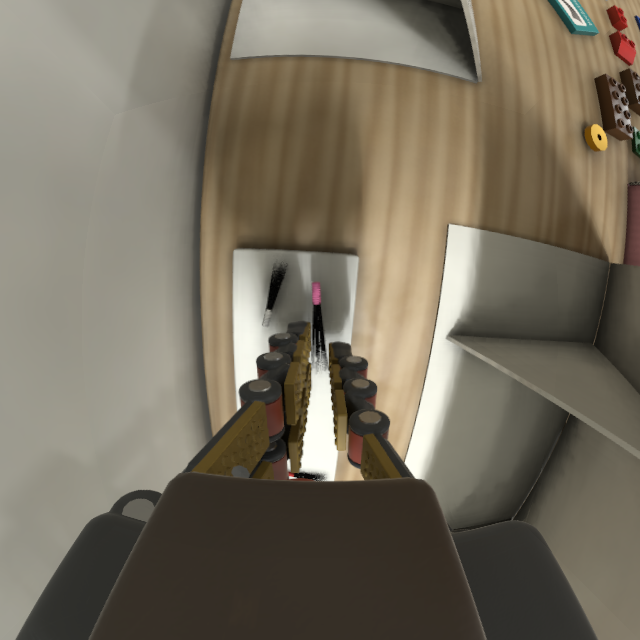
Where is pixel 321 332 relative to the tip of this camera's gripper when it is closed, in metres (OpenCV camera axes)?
(0.001, -0.020, 0.011)

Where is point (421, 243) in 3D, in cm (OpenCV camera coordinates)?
(7.2, -5.4, 20.3)

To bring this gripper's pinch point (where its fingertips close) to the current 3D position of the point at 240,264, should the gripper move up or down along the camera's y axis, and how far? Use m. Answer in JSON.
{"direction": "up", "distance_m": 0.064}

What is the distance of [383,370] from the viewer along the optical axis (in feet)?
0.755

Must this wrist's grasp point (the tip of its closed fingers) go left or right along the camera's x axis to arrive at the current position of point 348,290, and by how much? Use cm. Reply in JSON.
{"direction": "right", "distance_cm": 1.9}

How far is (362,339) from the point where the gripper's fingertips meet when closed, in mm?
66

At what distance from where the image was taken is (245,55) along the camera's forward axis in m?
0.161

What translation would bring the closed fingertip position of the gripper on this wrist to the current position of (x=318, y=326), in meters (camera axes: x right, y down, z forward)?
(-0.001, -0.023, 0.009)

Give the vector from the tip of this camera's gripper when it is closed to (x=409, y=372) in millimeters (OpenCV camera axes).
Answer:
(71, 14, 63)

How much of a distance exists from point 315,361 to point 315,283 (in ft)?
0.159

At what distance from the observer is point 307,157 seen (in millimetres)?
188

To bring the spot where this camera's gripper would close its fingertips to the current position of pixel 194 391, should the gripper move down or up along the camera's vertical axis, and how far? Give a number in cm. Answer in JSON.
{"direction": "down", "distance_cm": 3.1}

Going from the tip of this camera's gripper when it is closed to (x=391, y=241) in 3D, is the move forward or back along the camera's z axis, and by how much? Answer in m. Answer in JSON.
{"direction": "forward", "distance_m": 0.036}

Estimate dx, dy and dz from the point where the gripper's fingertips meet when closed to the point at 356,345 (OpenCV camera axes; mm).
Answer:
(28, -8, 58)

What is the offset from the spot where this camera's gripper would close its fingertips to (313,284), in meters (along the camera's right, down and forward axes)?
(-0.003, -0.047, 0.002)

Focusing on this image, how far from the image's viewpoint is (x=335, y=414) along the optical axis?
0.110 metres

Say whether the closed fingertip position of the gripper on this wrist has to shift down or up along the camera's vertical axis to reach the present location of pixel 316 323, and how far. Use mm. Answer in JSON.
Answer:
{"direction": "up", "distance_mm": 25}

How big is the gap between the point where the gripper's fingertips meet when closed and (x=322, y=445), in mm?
104
